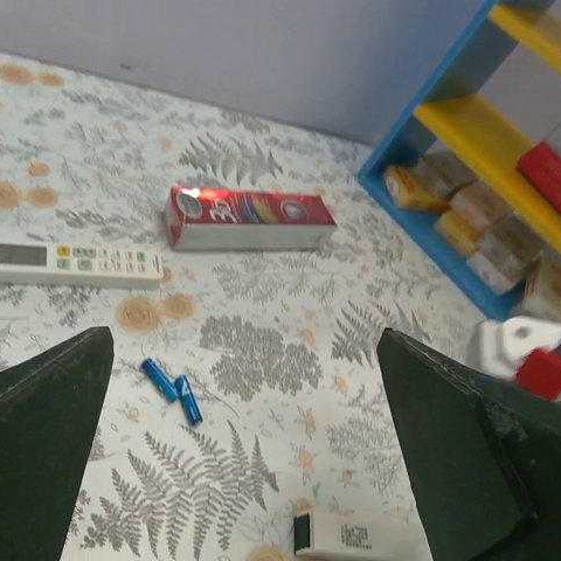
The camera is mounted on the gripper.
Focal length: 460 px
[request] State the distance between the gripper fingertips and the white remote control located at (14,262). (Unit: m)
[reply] About 0.310m straight-line.
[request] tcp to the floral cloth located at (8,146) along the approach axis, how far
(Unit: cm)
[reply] Roughly 33.5cm.
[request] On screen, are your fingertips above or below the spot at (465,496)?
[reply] The fingertips appear above the spot at (465,496) in the 2D image.
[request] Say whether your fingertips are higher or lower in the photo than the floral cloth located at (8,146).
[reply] The fingertips are lower in the photo.
